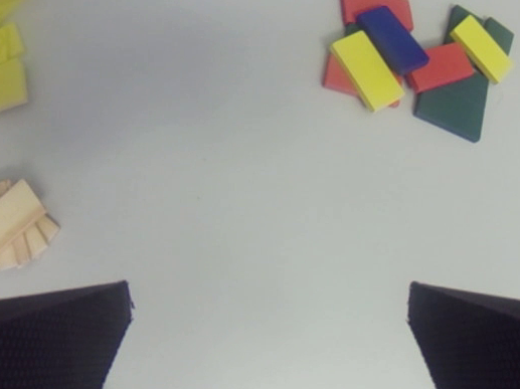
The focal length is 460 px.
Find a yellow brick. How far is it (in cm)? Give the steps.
Position in the image: (379, 89)
Opposite edges: (345, 37), (389, 104)
Span in the image = sqrt((389 - 345)^2 + (104 - 37)^2) = 80 px
Real span: about 4.2 cm
Depth = focal length * real span / span in the image = 460 * 4.2 / 80 = 24.1 cm
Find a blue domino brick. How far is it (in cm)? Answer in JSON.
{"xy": [401, 51], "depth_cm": 23.2}
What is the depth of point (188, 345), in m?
0.202
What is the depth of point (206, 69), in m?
0.230
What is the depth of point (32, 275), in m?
0.195
